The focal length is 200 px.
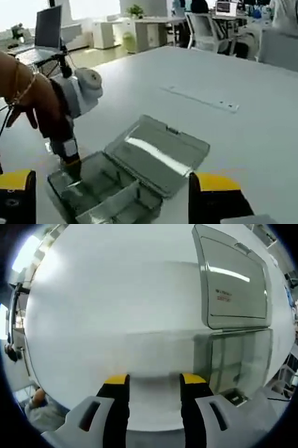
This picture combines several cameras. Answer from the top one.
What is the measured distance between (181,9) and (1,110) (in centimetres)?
450.8

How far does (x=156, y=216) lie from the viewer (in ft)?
0.963

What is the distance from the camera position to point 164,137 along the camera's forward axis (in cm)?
38.1

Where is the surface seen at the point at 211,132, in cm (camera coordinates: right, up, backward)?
(16.1, -5.4, -49.5)

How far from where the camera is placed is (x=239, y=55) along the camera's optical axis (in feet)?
7.974

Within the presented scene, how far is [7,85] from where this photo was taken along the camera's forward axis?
0.203 meters

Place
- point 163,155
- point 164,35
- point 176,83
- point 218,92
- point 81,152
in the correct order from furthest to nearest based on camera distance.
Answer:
point 164,35, point 176,83, point 218,92, point 81,152, point 163,155

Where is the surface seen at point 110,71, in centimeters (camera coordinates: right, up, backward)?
(-18.6, 20.0, -94.2)

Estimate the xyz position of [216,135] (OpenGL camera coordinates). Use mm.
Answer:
(172, -63, -481)

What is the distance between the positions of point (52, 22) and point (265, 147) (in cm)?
105.6

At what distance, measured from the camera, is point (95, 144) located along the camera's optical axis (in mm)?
458

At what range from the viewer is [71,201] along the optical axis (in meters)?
0.309

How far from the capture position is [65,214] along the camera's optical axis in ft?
0.933

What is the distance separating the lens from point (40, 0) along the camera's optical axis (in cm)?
334.3

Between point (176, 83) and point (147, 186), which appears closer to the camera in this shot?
point (147, 186)

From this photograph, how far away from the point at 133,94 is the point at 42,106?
0.455m

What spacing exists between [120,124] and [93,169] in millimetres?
186

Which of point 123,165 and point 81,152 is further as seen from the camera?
point 81,152

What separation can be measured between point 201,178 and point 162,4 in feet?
22.340

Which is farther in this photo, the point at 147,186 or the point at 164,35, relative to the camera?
the point at 164,35

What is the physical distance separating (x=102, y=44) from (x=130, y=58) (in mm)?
3828

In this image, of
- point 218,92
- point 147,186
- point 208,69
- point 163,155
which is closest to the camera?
point 147,186

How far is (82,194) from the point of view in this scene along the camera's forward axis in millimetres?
327
